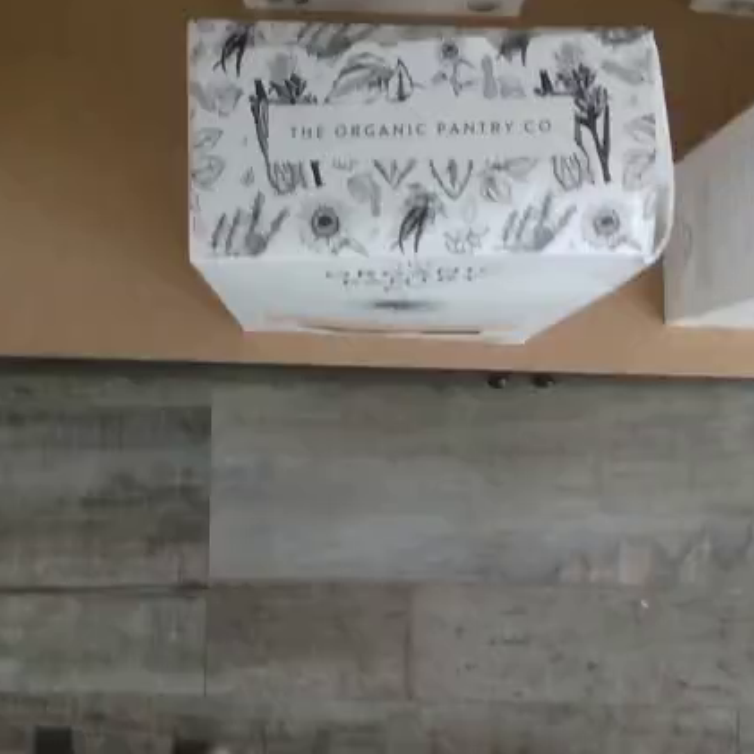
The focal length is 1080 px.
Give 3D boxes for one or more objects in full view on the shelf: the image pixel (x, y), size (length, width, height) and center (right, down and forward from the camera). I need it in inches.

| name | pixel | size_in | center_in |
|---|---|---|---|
| white cracker box | [482, 185] | [4.8, 2.5, 7.6] | [0.3, -2.0, 14.4] |

